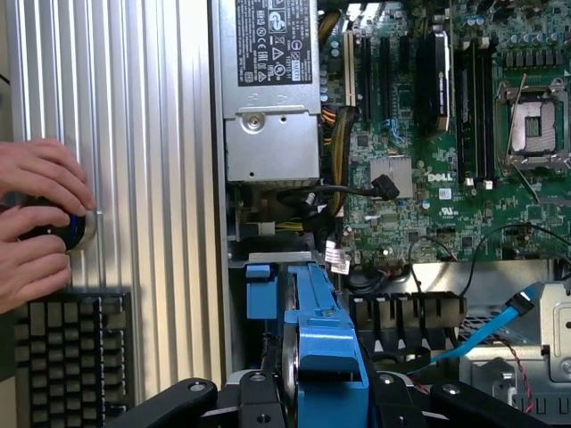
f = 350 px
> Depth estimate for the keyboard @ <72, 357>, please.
Approximately 38.5 cm.
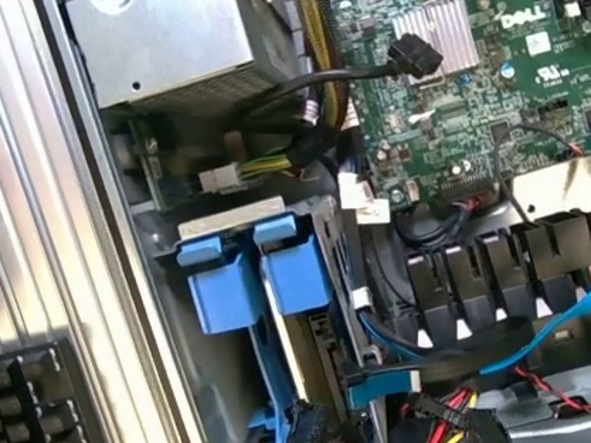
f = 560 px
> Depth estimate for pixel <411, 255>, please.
Approximately 30.0 cm.
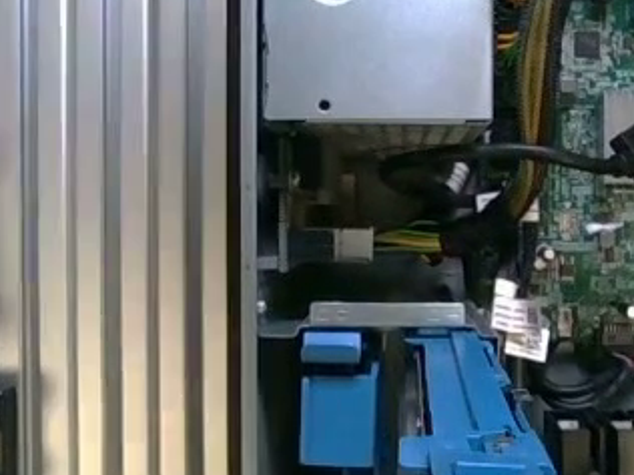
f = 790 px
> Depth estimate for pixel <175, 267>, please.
Approximately 39.5 cm.
